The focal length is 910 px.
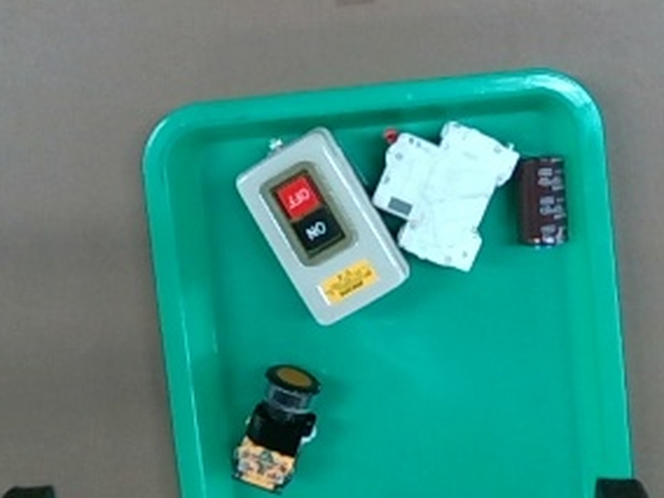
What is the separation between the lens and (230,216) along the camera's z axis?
549 millimetres

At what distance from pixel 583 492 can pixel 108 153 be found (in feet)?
1.164

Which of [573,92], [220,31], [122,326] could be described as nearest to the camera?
[573,92]

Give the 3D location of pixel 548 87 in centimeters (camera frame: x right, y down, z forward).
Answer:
(12.2, -9.1, 50.0)

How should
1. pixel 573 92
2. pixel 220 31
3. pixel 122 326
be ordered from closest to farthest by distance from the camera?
pixel 573 92 → pixel 220 31 → pixel 122 326

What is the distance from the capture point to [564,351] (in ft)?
1.799

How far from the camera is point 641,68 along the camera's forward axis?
51.8 centimetres

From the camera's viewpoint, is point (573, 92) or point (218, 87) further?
point (218, 87)

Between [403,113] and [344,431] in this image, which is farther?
[344,431]

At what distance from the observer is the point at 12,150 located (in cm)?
55.6

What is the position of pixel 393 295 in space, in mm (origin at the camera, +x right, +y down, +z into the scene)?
(38, 27, 550)

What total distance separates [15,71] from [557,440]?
0.397m

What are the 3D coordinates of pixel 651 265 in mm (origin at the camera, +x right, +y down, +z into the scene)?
(192, 10, 537)

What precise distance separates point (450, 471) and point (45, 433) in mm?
251

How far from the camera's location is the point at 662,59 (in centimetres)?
51.6

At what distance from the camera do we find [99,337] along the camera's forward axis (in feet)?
1.875

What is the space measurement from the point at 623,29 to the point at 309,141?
0.198 m

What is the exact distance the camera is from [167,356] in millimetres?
541

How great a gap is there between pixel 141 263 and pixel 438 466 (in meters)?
0.219

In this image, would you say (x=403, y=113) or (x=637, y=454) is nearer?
(x=403, y=113)

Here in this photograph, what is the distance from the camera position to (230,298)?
0.557m

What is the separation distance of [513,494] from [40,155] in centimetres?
35.4

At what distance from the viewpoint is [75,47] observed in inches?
21.35
